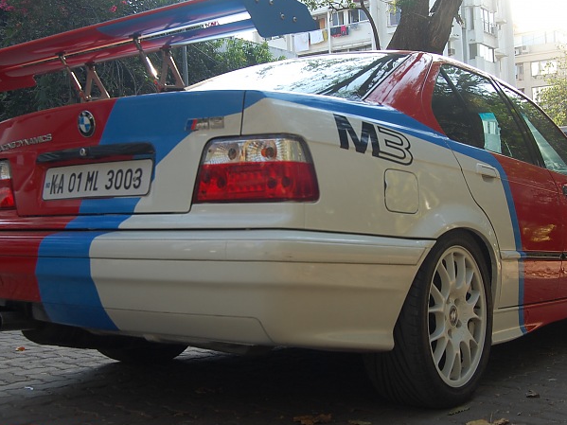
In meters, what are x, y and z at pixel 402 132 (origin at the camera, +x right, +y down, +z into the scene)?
(0.48, -0.32, 2.95)

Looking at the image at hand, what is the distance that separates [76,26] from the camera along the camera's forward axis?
590 inches

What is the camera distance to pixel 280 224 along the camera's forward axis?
2402mm

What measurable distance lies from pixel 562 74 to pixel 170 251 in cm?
4038

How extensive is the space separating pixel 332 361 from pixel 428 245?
146 centimetres

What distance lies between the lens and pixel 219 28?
359cm

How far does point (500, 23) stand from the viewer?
184 ft

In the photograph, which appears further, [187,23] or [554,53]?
[554,53]

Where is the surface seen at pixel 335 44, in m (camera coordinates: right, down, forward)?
(3.53, -11.36, 49.66)

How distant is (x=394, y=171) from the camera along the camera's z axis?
2805mm

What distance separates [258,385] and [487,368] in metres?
1.25

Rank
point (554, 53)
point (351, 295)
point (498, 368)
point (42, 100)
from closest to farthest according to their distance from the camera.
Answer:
point (351, 295), point (498, 368), point (42, 100), point (554, 53)

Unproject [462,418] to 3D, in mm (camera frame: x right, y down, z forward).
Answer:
(715, 824, 2943)

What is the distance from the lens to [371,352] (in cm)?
285

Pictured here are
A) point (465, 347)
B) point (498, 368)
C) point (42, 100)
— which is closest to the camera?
point (465, 347)

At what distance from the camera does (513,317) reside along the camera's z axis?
3.60m

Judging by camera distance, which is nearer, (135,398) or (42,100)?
(135,398)

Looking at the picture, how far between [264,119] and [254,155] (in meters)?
0.13

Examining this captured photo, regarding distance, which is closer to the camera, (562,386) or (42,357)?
(562,386)

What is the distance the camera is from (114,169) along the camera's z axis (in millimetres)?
2811

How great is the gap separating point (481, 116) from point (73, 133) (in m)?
2.01

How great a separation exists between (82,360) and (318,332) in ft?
7.45

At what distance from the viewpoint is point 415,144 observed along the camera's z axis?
9.77 feet
